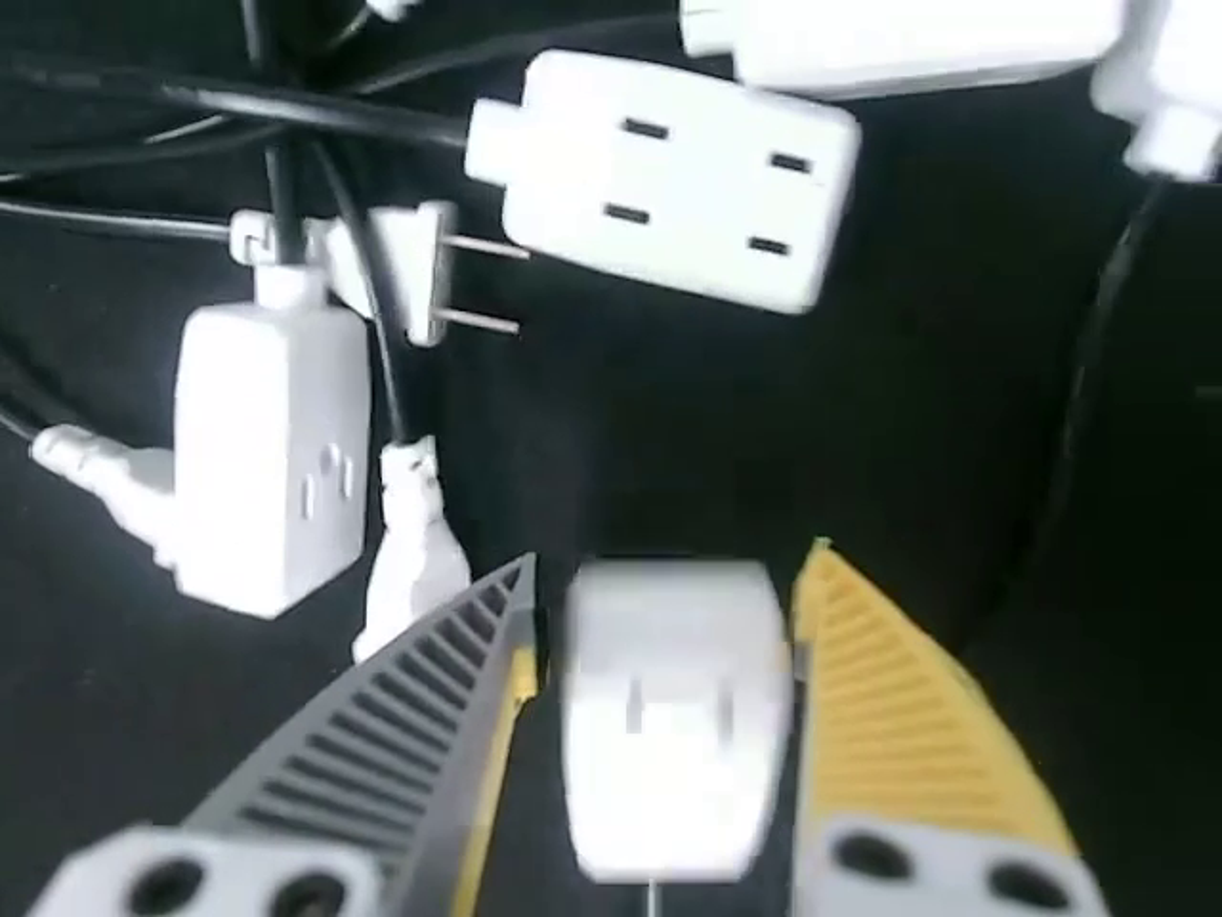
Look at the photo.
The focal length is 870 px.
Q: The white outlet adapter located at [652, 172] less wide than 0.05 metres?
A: yes
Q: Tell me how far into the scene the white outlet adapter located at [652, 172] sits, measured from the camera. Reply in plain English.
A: It's roughly 0.13 metres from the lens.
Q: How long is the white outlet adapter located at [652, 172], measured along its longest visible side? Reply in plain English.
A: Around 0.06 metres long.
